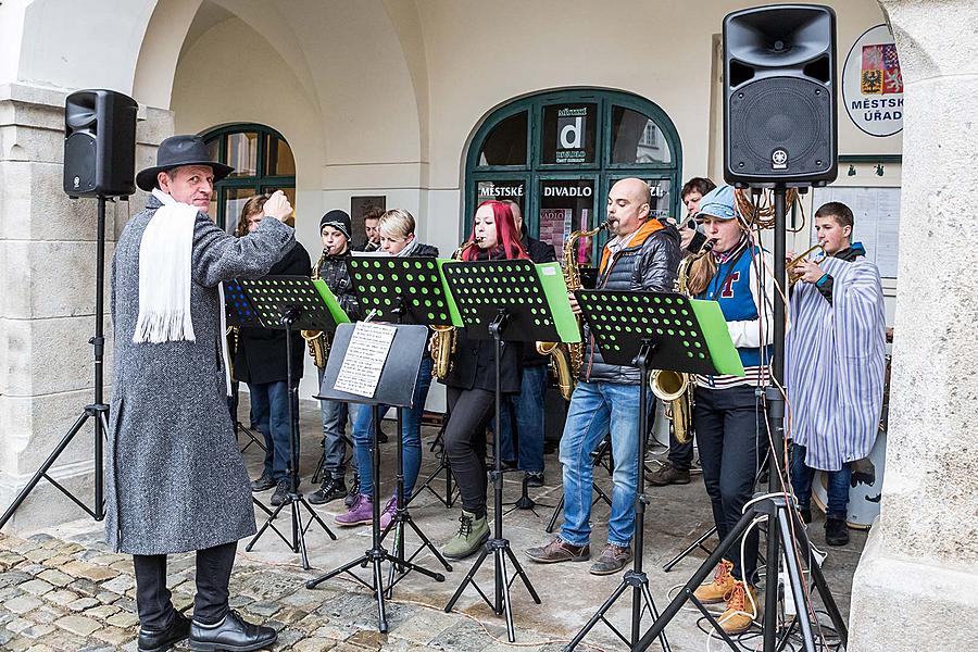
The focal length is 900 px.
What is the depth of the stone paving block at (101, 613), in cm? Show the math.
Endpoints: (89, 616), (118, 606)
Actual span ~ 13.2 cm
Span in the image = sqrt((118 - 89)**2 + (616 - 606)**2) = 31 px
Depth = focal length * actual span / span in the image = 900 * 13.2 / 31 = 383.2 cm
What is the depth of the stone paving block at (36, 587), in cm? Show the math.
Endpoints: (18, 587), (54, 587)
Actual span ~ 16.6 cm
Span in the image = 54 - 18 = 36 px
Depth = focal length * actual span / span in the image = 900 * 16.6 / 36 = 415.0 cm
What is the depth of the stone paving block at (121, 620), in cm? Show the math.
Endpoints: (105, 619), (137, 622)
Actual span ~ 13.3 cm
Span in the image = sqrt((137 - 105)**2 + (622 - 619)**2) = 32 px
Depth = focal length * actual span / span in the image = 900 * 13.3 / 32 = 374.1 cm
